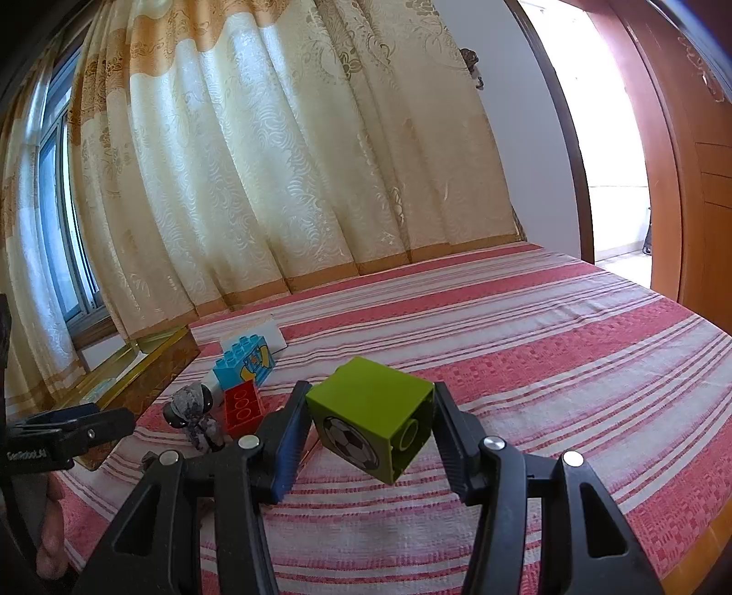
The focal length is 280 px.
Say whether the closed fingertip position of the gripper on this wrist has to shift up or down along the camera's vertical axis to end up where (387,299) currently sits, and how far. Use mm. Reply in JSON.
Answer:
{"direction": "up", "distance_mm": 60}

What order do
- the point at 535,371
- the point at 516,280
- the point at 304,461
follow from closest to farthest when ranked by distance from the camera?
the point at 304,461 < the point at 535,371 < the point at 516,280

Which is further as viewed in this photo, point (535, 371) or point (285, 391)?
point (285, 391)

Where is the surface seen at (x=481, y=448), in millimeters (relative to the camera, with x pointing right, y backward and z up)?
(33, -72, -39)

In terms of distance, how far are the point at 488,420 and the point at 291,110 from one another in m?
0.576

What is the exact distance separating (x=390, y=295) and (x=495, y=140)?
1.460 feet

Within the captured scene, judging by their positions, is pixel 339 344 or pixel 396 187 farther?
pixel 396 187

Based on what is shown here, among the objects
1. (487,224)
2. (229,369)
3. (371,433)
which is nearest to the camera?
(371,433)

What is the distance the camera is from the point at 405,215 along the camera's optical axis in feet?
1.689

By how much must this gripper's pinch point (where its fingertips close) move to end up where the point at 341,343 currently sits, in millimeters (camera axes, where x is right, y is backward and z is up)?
(-33, -184, 5)

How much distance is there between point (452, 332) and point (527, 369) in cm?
9.6

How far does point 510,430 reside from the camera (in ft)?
0.476

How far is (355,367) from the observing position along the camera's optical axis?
112 mm

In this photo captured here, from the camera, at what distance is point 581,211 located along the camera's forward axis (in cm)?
56.1

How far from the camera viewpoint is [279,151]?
17.67 inches

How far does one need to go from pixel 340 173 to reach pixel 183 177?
1.274 ft

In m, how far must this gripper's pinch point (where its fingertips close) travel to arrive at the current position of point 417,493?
0.062

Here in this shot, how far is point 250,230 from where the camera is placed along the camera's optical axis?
1.680 feet

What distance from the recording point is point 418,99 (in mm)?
411

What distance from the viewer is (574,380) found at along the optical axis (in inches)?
6.31

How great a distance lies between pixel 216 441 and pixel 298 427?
0.141 meters

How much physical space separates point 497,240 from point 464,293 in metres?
0.274

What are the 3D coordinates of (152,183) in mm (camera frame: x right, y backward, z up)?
(-481, -432, 292)

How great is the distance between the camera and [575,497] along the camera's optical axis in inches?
1.77

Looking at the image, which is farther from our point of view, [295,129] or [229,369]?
[295,129]

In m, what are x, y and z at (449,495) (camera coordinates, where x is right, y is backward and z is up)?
(0.041, -0.119, -0.093)

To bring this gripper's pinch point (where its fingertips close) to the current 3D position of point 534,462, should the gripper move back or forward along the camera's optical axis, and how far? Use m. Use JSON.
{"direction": "back", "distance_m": 0.063}
